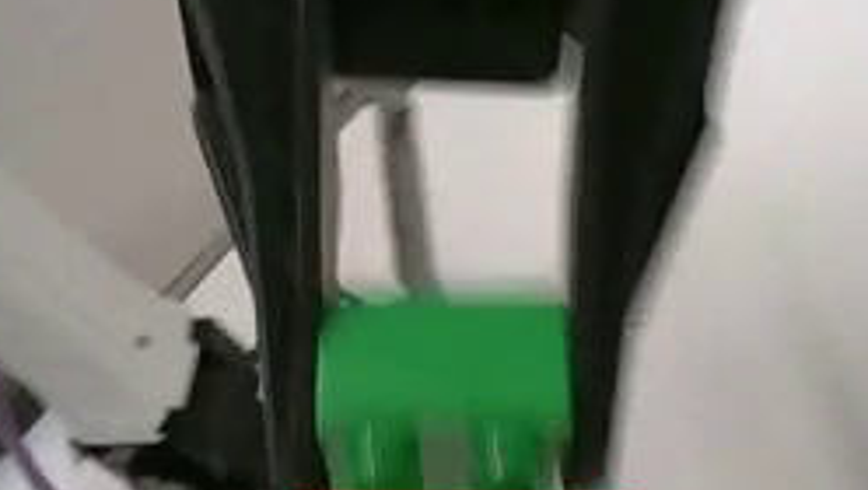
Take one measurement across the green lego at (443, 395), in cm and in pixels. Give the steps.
Actual span ≈ 3.1 cm
Edges: (320, 395), (568, 395)
Span in the image = 568 − 320 = 248 px
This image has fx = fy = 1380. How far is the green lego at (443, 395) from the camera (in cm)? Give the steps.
Depth = focal length × actual span / span in the image = 1380 × 3.1 / 248 = 17.2 cm
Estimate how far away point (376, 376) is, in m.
0.170
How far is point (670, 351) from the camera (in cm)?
59.4
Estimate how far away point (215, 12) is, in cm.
16.4
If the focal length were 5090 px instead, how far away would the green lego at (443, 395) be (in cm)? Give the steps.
Depth = focal length × actual span / span in the image = 5090 × 3.1 / 248 = 63.6 cm
